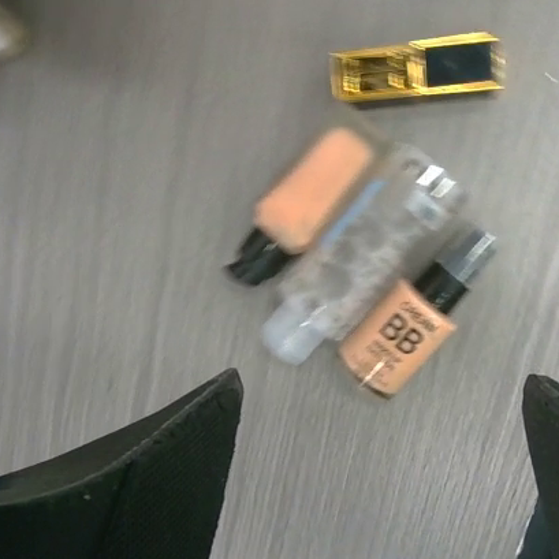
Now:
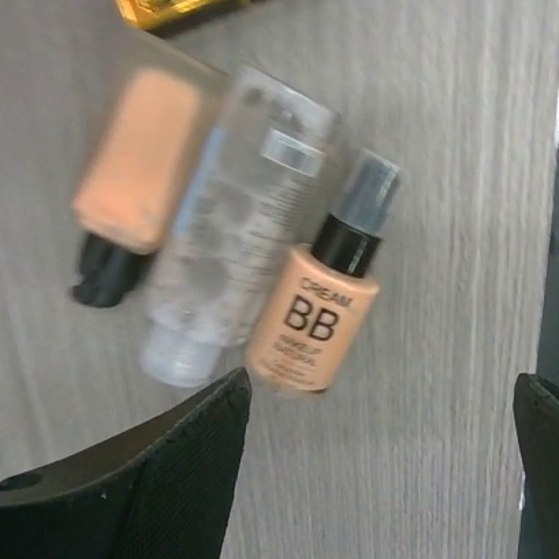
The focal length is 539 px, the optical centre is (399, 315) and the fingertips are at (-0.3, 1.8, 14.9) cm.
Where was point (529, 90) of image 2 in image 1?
out of view
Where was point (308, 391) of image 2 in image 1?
[378, 392]
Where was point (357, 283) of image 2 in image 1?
[443, 317]
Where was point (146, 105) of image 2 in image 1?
[334, 151]
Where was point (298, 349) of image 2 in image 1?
[384, 354]
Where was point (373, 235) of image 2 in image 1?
[464, 285]
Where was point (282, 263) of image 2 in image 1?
[390, 287]
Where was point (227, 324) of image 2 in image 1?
[337, 321]
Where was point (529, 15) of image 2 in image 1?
out of view
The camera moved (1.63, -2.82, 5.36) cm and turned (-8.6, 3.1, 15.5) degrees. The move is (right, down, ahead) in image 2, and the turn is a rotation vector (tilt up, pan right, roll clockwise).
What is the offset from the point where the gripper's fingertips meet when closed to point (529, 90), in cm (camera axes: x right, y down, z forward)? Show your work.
Same point in image 1: out of view, so can't triangulate
Depth by eye ≈ 20.3 cm
Right of the camera ≈ 5.0 cm
Down from the camera ≈ -8.6 cm
Offset = (right, down, depth) − fingertips = (5.0, -8.6, 20.3) − (-0.3, 1.8, 14.9) = (5.3, -10.4, 5.4) cm
Between the fingers? no
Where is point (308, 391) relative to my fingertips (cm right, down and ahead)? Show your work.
Same point in image 1: (378, 392)
Lens distortion: small
Without the rotation = (378, 392) rotated by (8.6, -3.1, -15.5) degrees = (360, 318)
Parallax in y = 318 − 391 = -73 px
Pixels from centre = 318 − 315 = 3 px
Depth = (focal length × move down − pixels from centre × move ahead) / parallax = (539 × (-2.82) − 3 × 5.36) / (-73) = (-1519.98 − 16.08) / (-73) = -1536.06 / (-73) = 21.0 cm
Right of the camera = (x − centre x) × depth / focal length = (308 − 399) × 21.0 / 539 = -3.5 cm
Down from the camera = (y − centre y) × depth / focal length = (391 − 315) × 21.0 / 539 = 3.0 cm
Offset = (right, down, depth) − fingertips = (-3.5, 3.0, 21.0) − (-0.3, 1.8, 14.9) = (-3.2, 1.2, 6.1) cm
Between the fingers? no
